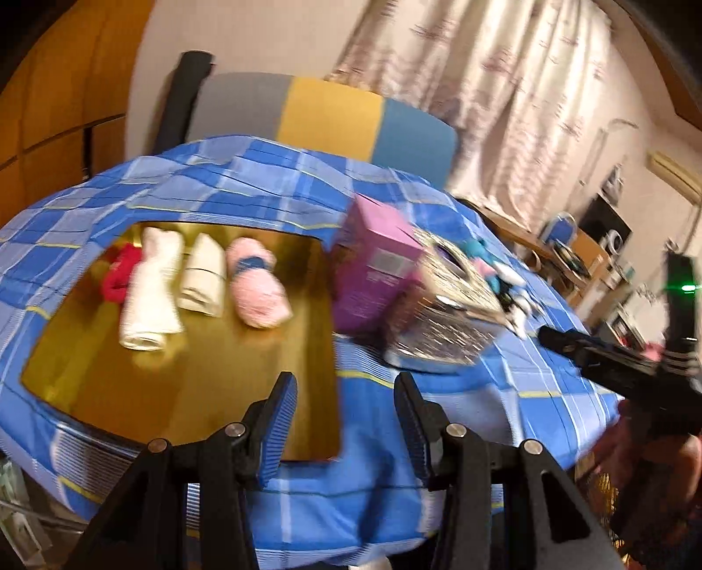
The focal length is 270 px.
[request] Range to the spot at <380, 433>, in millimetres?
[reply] 204 millimetres
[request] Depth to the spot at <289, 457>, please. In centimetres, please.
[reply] 18.5 centimetres
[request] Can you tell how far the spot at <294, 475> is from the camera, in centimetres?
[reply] 17.7 centimetres
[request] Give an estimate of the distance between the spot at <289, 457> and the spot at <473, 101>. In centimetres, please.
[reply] 147.4 centimetres
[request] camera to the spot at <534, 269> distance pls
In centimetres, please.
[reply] 117.7 centimetres
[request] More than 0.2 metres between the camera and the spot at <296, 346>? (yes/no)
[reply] Yes
